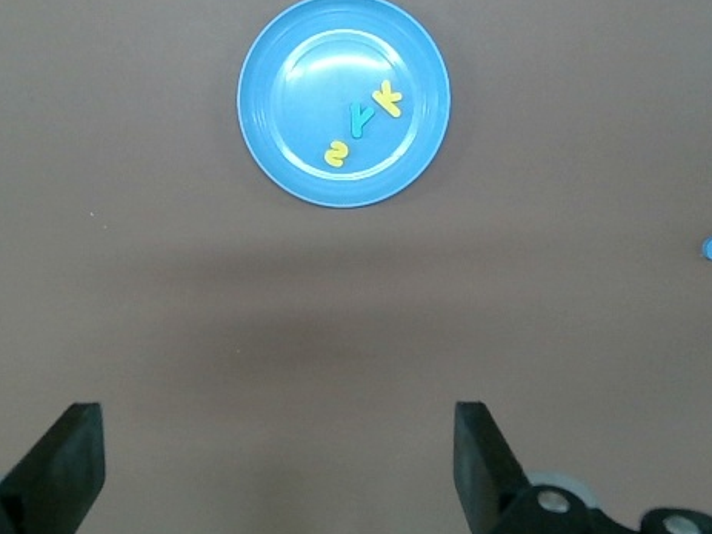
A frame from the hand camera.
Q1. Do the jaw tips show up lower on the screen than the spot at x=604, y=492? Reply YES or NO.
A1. NO.

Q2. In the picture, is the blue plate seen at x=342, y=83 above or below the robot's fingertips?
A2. Above.

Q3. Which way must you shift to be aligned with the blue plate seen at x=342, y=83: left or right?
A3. Right.

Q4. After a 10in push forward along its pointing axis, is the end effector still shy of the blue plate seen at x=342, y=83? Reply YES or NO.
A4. YES.

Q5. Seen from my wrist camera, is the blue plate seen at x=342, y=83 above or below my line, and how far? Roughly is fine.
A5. 5in up.

